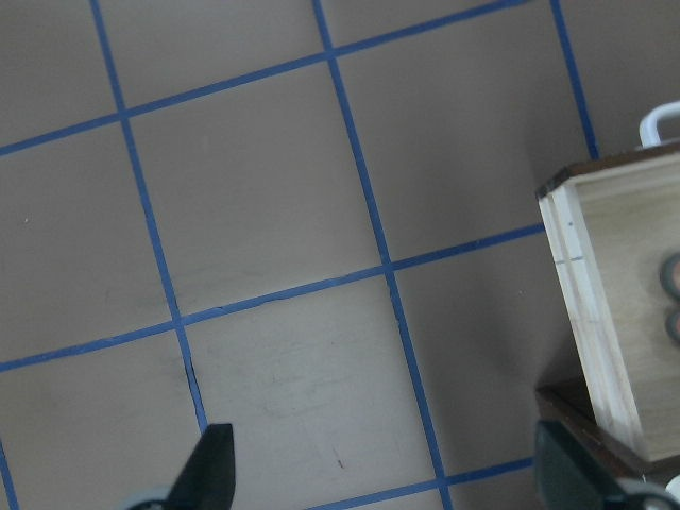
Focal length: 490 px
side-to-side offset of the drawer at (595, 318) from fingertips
Right: 17.9 cm
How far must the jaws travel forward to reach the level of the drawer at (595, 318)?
21.1 cm
